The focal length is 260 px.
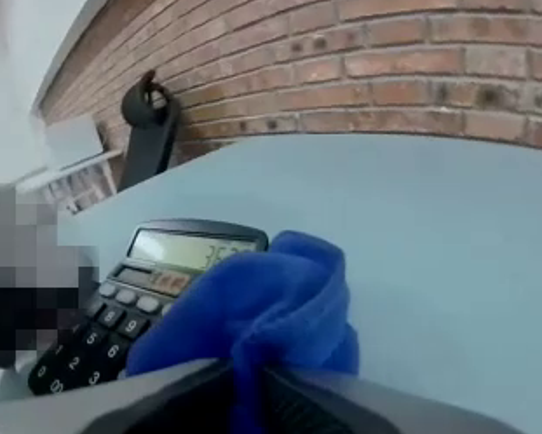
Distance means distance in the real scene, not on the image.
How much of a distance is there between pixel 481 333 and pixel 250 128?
2.498 feet

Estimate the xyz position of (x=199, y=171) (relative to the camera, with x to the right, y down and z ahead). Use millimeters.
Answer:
(-144, -93, 519)

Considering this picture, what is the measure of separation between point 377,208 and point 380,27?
43.1 cm

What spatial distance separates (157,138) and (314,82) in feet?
1.596

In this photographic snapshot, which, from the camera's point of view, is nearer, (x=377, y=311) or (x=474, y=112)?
(x=377, y=311)

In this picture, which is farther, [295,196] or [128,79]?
[128,79]

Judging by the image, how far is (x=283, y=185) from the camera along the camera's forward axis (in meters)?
0.366

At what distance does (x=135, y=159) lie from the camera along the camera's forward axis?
3.011 ft

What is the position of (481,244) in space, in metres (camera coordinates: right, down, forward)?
(0.174, 0.021, 0.187)

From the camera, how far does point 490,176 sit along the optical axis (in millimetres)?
298

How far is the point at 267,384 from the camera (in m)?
0.092

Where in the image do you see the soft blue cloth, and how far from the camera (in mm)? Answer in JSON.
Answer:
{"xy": [265, 302], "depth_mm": 109}

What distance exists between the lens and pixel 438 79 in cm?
44.1

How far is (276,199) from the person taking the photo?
0.329 metres

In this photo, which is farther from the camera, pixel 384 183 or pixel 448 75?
pixel 448 75

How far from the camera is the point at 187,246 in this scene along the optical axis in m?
0.158

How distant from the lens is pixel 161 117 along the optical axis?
30.39 inches

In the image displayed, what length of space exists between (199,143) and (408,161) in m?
0.769
